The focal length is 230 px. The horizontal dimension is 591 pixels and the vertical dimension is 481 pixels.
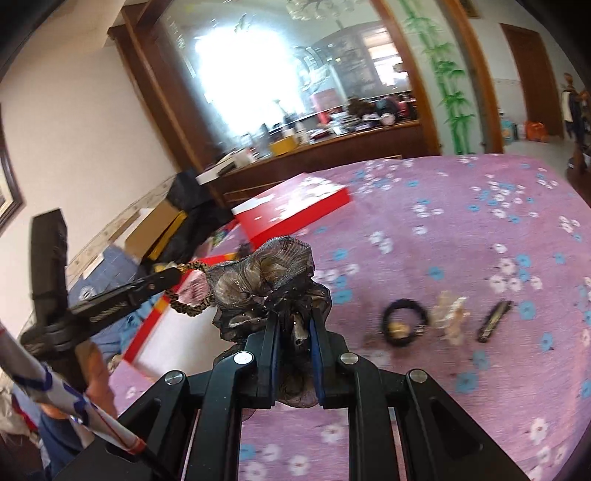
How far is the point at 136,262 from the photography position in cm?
108.5

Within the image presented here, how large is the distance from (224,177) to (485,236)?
1.19m

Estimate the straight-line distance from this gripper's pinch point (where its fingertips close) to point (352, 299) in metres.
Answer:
0.16

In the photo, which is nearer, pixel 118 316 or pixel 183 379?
pixel 183 379

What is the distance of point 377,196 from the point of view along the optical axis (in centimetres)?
44.6

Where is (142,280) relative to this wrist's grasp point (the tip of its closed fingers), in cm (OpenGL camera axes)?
(-13.8, 1.4, -4.5)

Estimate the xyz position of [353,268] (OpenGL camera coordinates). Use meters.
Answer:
(0.087, -0.018, -0.311)

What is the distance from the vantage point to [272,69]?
2.591ft

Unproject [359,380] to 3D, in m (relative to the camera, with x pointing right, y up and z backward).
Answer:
(0.023, -0.041, -0.065)

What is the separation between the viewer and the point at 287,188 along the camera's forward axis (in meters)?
0.58

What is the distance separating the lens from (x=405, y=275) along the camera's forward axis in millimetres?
261

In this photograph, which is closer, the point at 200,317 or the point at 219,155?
the point at 200,317

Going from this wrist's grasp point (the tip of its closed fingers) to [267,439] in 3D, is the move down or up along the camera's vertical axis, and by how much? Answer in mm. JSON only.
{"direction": "down", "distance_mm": 139}

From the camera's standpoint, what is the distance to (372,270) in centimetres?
29.3

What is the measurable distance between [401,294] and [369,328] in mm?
58

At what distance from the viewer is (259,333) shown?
0.329 ft

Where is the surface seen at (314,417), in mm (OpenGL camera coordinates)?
(21, -149, -170)

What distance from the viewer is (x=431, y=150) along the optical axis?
0.60 metres

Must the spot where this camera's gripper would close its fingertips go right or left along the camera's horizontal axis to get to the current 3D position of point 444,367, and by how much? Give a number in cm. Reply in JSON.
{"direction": "right", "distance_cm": 13.8}

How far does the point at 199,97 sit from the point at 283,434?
1.57 metres

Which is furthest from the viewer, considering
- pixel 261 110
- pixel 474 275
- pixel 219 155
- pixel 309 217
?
pixel 219 155

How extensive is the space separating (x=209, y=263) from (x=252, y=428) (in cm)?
34.2

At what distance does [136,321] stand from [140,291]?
97.5 centimetres

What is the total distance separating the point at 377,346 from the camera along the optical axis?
204 mm

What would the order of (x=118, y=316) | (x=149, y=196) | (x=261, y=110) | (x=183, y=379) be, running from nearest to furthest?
(x=183, y=379) < (x=118, y=316) < (x=261, y=110) < (x=149, y=196)

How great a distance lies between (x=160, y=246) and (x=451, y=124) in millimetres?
1440

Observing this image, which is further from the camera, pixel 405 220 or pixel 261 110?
pixel 261 110
